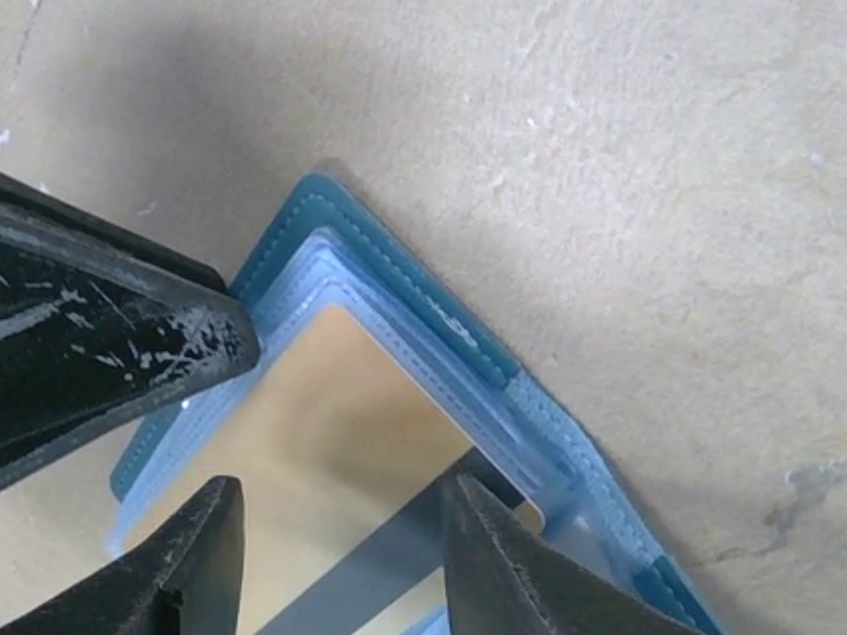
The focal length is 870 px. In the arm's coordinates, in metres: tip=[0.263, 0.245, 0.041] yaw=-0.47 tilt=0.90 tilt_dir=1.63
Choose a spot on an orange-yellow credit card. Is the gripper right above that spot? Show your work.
Orange-yellow credit card: at (350, 426)
Where the gripper would land: (384, 475)
Offset right in the image ≈ -0.007 m
Offset up in the image ≈ 0.009 m
Image right, in the arm's axes = (cos(yaw), sin(yaw)) = (cos(-0.47), sin(-0.47)) = (0.892, -0.453)
Image up, in the arm's axes = (-sin(yaw), cos(yaw)) = (0.453, 0.892)
Move = offset right × image right + offset up × image up = -0.007 × (0.892, -0.453) + 0.009 × (0.453, 0.892) = (-0.002, 0.011) m
New position = tip + move = (0.263, 0.245) + (-0.002, 0.011) = (0.261, 0.256) m
Length of the move = √((-0.002)² + 0.011²) = 0.011 m
Lined up (within 0.02 m)? 0.011 < 0.02, so yes
